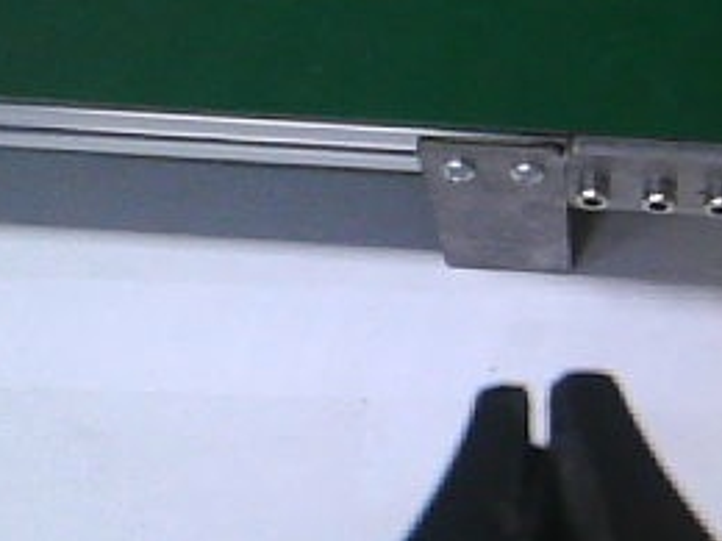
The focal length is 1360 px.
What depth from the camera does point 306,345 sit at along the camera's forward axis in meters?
0.361

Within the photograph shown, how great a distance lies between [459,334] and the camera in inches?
14.03

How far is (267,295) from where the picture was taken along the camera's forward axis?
1.207 feet

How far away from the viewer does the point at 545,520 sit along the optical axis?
0.299 feet

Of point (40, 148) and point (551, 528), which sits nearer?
point (551, 528)

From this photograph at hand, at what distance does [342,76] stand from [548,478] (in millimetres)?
221

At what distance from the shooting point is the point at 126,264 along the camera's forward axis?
14.83 inches

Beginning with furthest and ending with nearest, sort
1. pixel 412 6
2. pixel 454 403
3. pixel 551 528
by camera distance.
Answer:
pixel 454 403
pixel 412 6
pixel 551 528

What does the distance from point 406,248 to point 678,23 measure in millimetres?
102

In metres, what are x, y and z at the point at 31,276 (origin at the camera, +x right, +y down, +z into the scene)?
(-0.086, 0.001, 0.380)

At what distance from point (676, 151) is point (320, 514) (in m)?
0.126

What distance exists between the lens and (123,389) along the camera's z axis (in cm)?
36.4

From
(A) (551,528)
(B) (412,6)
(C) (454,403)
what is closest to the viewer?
(A) (551,528)

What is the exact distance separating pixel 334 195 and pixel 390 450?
0.072 meters

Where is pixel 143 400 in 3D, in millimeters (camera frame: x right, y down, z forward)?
(-54, 32, 362)

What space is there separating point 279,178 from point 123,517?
0.095m

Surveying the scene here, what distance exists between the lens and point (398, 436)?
1.144 ft

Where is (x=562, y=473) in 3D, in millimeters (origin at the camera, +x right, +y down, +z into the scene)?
(14, 14, 96)

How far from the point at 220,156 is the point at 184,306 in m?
0.062

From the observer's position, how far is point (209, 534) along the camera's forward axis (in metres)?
0.347

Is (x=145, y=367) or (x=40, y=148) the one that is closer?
(x=40, y=148)

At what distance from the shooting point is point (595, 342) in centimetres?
35.0
